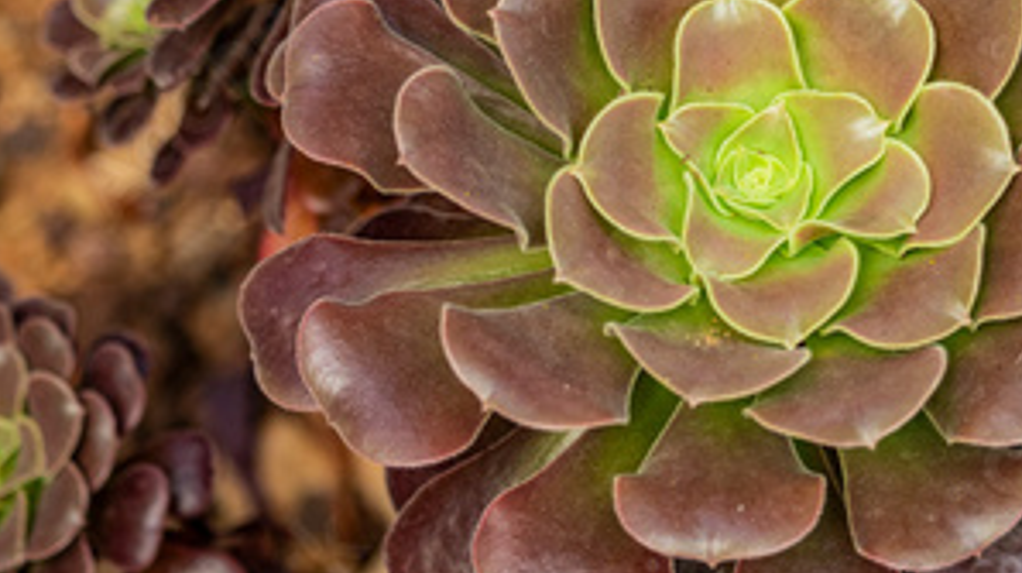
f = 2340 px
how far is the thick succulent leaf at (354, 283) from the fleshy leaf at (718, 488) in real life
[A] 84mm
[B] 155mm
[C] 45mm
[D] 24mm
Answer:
[A] 84mm
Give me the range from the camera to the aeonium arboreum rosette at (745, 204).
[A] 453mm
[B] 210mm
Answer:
[A] 453mm
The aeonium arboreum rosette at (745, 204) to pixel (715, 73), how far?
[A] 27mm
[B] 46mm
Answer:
[A] 27mm
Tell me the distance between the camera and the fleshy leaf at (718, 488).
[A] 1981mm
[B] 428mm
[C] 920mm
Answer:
[B] 428mm
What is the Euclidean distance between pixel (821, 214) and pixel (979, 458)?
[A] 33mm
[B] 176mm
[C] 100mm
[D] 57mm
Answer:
[D] 57mm
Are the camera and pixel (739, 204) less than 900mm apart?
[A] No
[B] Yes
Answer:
[B] Yes
